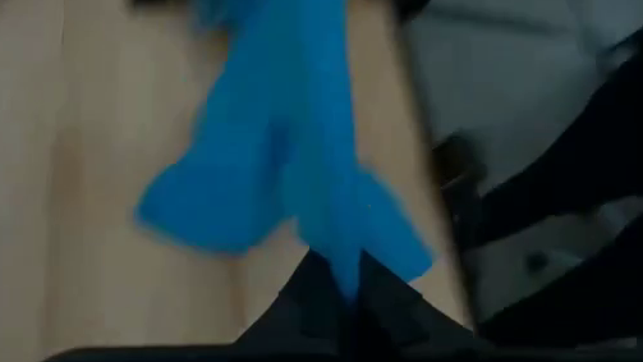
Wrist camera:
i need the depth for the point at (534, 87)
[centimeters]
About 186 cm.
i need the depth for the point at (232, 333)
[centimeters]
About 31 cm.
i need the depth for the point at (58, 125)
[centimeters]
About 33 cm.
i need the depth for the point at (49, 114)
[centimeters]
About 33 cm.
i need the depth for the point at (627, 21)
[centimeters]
About 236 cm.
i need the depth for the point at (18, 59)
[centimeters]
About 34 cm.
